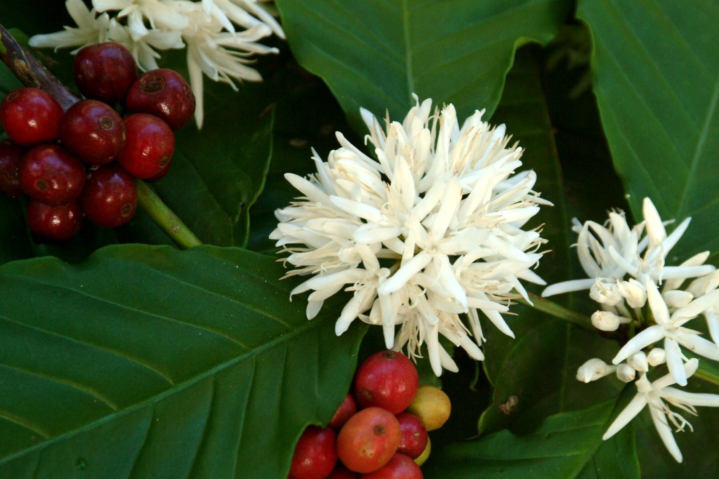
Query: Find the distance between the green stem at (558, 312) and the yellow coffee cherry at (431, 406). A rough figure will do.
Result: approximately 4 cm
Query: Compute the depth of the red coffee cherry at (163, 97) in camera coordinates. A rough figure will do.
Result: approximately 21 cm
Query: Depth of the yellow coffee cherry at (431, 406) from the viewer? A rough figure will do.
Result: approximately 21 cm
Query: Which of the flower cluster at (417, 230) and the green stem at (558, 312) is at the greater distance from the camera?
Result: the green stem
Query: Which sits further from the lens, point (684, 41) or the berry stalk at (165, 217)?
Result: point (684, 41)
Query: How far away does point (88, 271) sit from the point where this was shot? A rough figure will do.
Result: approximately 20 cm
